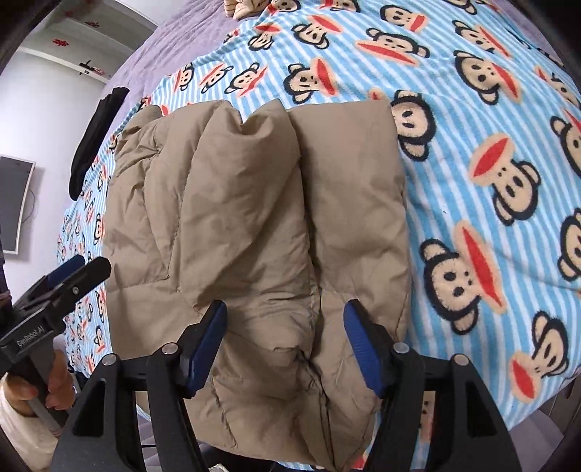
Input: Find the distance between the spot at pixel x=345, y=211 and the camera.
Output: 12.0 cm
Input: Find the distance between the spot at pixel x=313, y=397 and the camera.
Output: 12.2 cm
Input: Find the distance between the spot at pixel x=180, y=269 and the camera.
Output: 12.5 cm
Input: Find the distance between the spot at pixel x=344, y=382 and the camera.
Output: 11.4 cm
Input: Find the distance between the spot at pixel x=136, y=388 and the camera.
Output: 5.9 cm
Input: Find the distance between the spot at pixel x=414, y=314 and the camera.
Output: 15.4 cm
